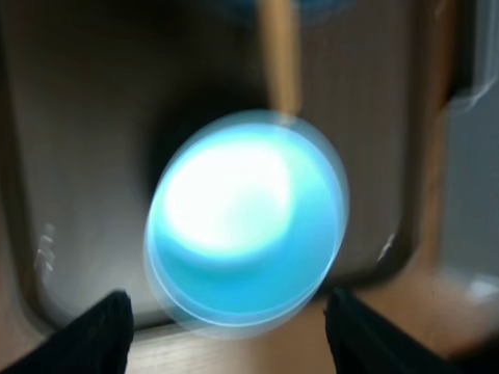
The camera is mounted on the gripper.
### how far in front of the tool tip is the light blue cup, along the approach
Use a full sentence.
For the fingertips to be even with the light blue cup, the arm must advance 0.130 m.

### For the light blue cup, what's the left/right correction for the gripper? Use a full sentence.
I need to move sideways to line up with the light blue cup, and the move is 0.015 m right.

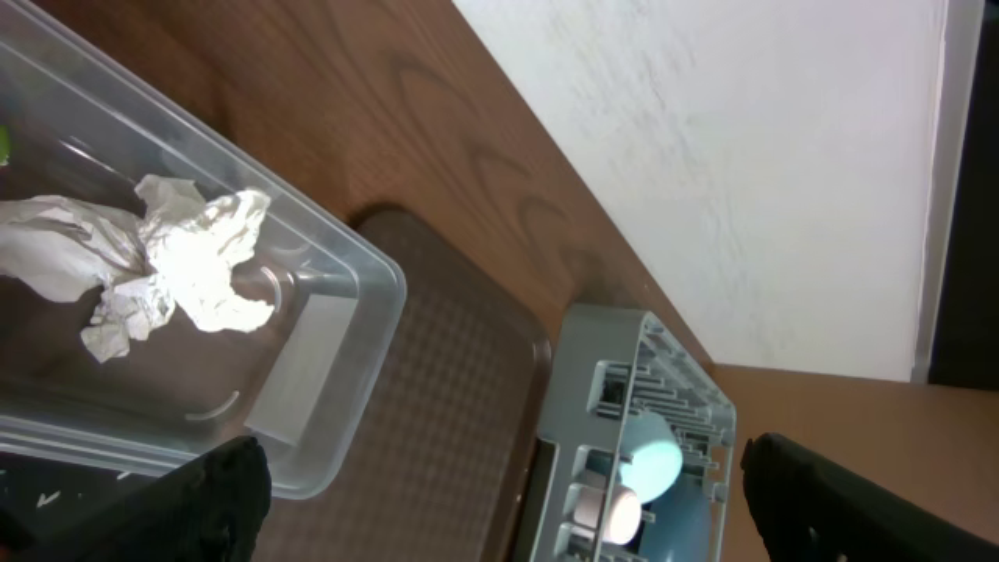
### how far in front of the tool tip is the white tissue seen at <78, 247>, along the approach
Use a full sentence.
For the fingertips to be even with the white tissue seen at <78, 247>, the arm must advance 0.136 m.

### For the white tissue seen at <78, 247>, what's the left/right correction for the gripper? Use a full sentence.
I need to move sideways to line up with the white tissue seen at <78, 247>, and the move is 0.188 m left.

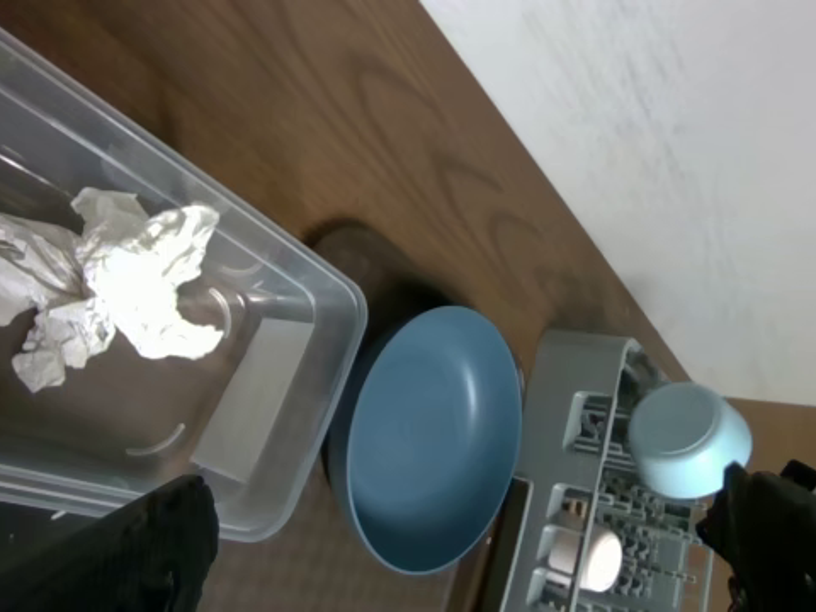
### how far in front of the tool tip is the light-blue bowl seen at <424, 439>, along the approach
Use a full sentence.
For the fingertips to be even with the light-blue bowl, the arm must advance 0.304 m.

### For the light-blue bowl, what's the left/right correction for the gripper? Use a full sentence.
I need to move sideways to line up with the light-blue bowl, and the move is 0.041 m left.

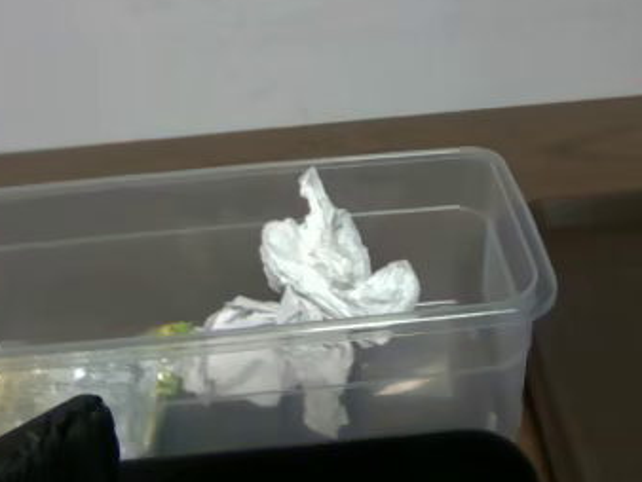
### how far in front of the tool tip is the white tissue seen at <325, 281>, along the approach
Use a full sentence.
For the fingertips to be even with the white tissue seen at <325, 281>, the arm must advance 0.174 m.

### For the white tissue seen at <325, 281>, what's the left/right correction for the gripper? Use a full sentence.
I need to move sideways to line up with the white tissue seen at <325, 281>, and the move is 0.036 m left.

